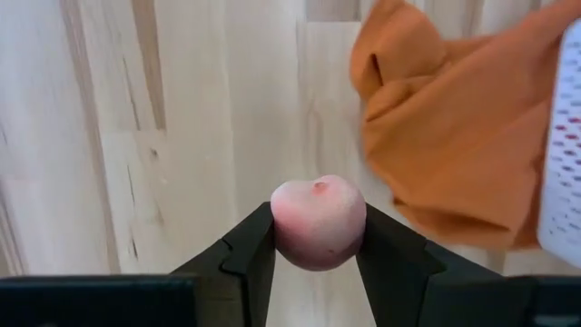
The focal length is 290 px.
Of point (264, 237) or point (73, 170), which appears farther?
point (73, 170)

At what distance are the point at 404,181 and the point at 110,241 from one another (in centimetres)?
21.3

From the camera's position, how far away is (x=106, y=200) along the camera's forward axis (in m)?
0.204

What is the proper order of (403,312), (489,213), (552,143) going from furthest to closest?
1. (552,143)
2. (489,213)
3. (403,312)

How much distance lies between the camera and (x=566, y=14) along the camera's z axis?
19.7cm

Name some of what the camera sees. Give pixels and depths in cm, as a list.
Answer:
- pink fruit (318, 222): 8.7 cm

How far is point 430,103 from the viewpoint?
0.192 metres

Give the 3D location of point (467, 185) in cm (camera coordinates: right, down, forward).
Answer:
(11.6, 1.3, 19.3)

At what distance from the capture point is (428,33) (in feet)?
0.636

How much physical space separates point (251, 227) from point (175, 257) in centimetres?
16.4

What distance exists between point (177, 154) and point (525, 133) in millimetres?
249

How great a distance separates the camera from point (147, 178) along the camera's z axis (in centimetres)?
20.4

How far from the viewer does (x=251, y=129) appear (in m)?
0.205

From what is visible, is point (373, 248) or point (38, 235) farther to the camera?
point (38, 235)

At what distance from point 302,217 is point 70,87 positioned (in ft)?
0.620

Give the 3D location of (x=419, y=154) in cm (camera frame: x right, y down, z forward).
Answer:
(9.0, -0.8, 20.6)

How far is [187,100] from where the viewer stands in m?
0.197

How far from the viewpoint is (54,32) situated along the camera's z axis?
0.592ft
